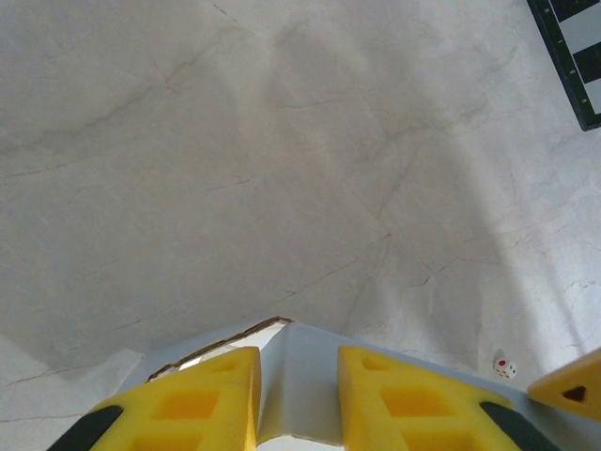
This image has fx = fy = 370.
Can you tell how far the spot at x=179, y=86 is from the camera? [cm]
approx. 22.3 cm
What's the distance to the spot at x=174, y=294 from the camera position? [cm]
approx. 20.9 cm
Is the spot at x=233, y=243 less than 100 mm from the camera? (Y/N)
N
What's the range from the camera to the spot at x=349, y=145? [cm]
approx. 28.2 cm
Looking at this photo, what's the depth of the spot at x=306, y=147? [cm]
approx. 26.2 cm
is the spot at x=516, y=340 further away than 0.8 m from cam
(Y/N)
N
